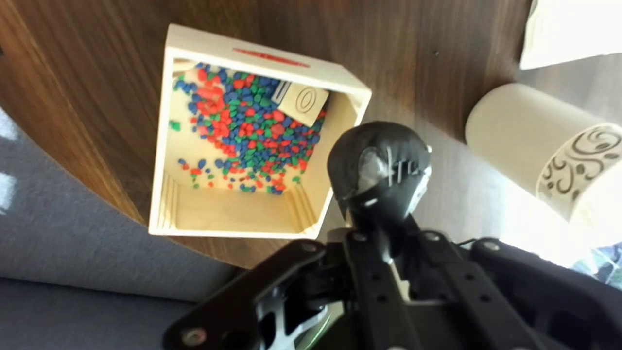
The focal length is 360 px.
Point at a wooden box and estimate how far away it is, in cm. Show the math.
Location: (216, 212)
Endpoints: (252, 237), (270, 48)
Span in pixels = √((270 - 252)² + (237 - 48)²) = 190 px
Actual span ≈ 14.3 cm
Depth = focal length × actual span / span in pixels = 360 × 14.3 / 190 = 27.1 cm
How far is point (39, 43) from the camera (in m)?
0.22
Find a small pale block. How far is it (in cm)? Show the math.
Location: (303, 101)
Endpoints: (286, 92), (320, 110)
Span in pixels = √((320 - 286)² + (110 - 92)²) = 38 px
Actual span ≈ 2.9 cm
Depth = focal length × actual span / span in pixels = 360 × 2.9 / 38 = 27.5 cm
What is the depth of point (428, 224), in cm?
44.5
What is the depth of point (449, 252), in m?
0.12
